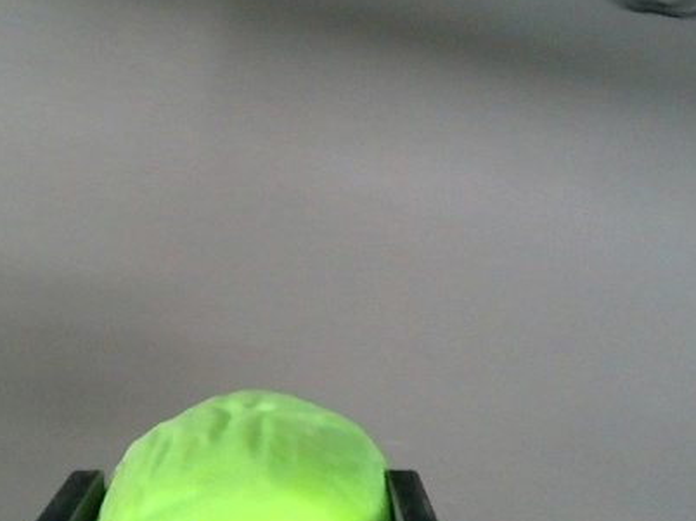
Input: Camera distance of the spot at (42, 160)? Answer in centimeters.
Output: 49.7 cm.
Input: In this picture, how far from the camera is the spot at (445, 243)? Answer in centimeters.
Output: 54.3 cm.
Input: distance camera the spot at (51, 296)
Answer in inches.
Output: 20.2 in.
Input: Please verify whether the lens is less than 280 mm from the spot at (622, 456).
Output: No.
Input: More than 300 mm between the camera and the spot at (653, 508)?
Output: Yes.
